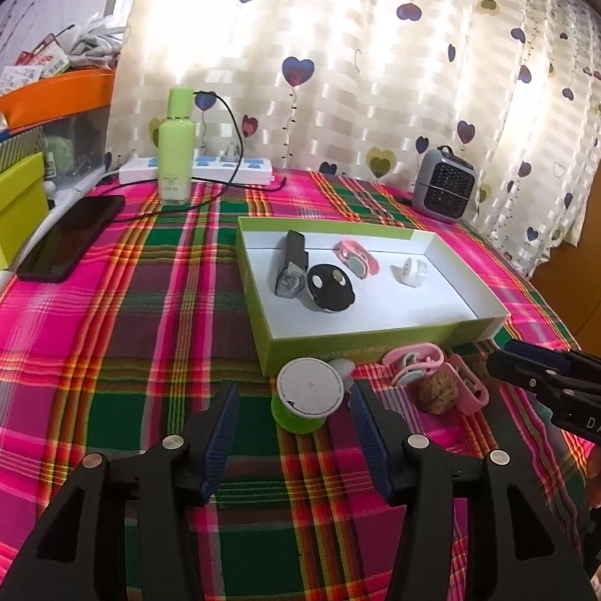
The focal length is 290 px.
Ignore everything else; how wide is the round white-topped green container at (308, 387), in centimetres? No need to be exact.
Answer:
Close to 4 cm.
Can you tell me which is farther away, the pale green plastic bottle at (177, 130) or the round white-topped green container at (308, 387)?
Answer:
The pale green plastic bottle is further.
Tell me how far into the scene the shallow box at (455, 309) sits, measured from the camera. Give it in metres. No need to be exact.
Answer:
That's 0.26 m.
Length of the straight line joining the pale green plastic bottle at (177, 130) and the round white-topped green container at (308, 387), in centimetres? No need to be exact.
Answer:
It comes to 31 cm.
